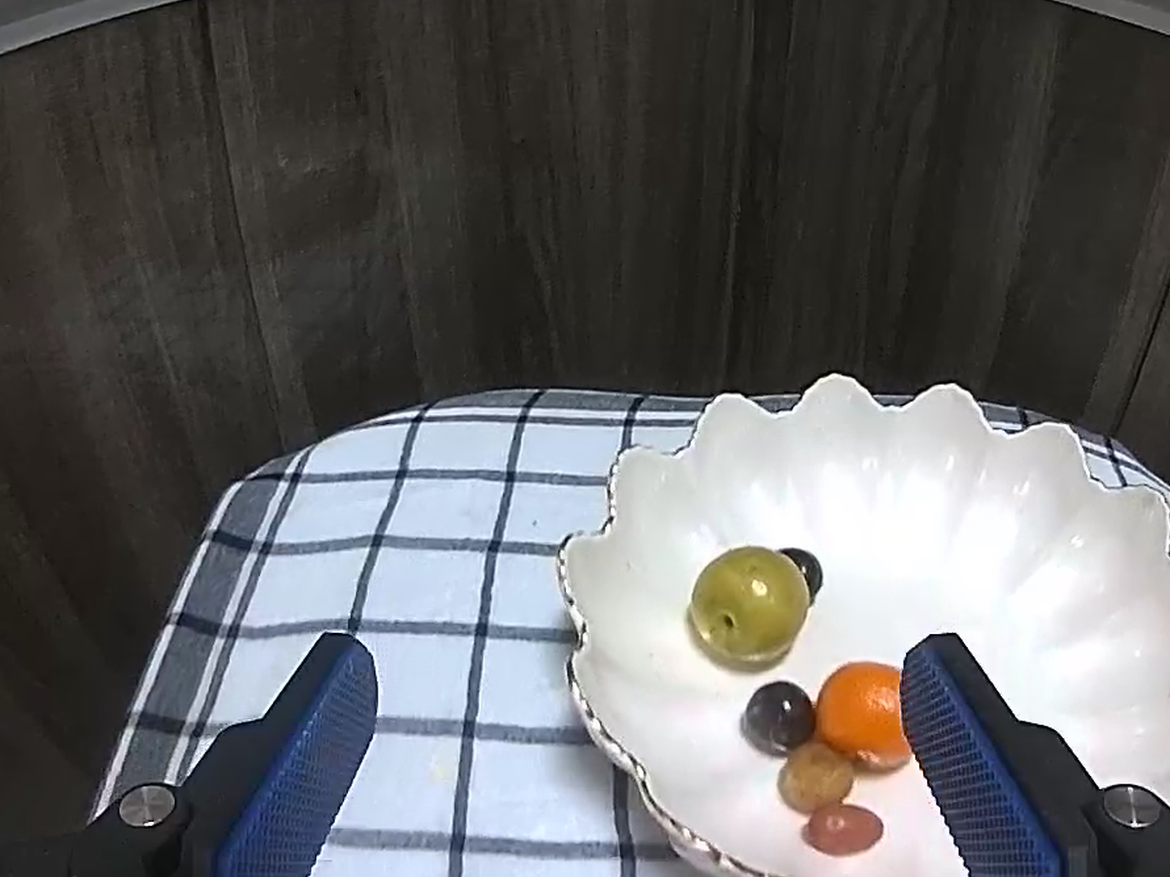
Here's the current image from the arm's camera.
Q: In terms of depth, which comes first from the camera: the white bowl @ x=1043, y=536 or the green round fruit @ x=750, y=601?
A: green round fruit
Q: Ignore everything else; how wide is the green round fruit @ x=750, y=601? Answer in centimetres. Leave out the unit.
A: 4.8
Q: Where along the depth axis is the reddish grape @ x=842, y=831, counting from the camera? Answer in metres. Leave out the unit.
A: 0.256
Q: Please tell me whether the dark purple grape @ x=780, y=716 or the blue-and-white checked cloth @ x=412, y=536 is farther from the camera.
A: blue-and-white checked cloth
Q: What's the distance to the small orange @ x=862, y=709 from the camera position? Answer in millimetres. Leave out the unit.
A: 275
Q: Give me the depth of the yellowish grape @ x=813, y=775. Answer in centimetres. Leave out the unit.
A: 27.0
